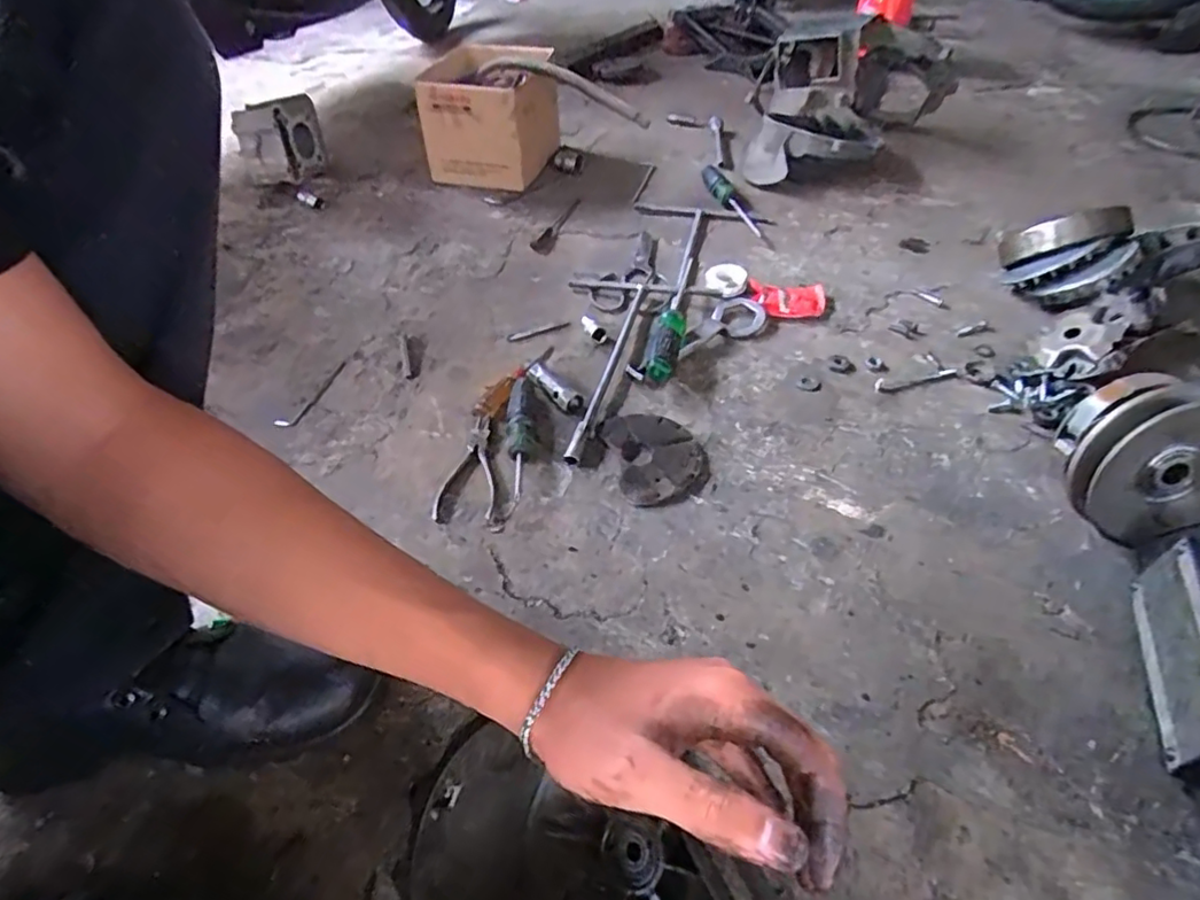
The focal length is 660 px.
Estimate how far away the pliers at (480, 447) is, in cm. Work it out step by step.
Opposite edges: (515, 370), (489, 526)
Physical span parallel to the image plane ≈ 15.6 cm
Span in the image = √((515 − 489)² + (526 − 370)²) = 158 px
Depth = focal length × physical span ÷ span in the image = 660 × 15.6 ÷ 158 = 65.2 cm
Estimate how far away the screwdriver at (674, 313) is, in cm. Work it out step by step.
Opposite edges: (701, 211), (652, 384)
Physical span parallel to the image plane ≈ 22.2 cm
Span in the image = √((701 − 652)² + (384 − 211)²) = 180 px
Depth = focal length × physical span ÷ span in the image = 660 × 22.2 ÷ 180 = 81.4 cm
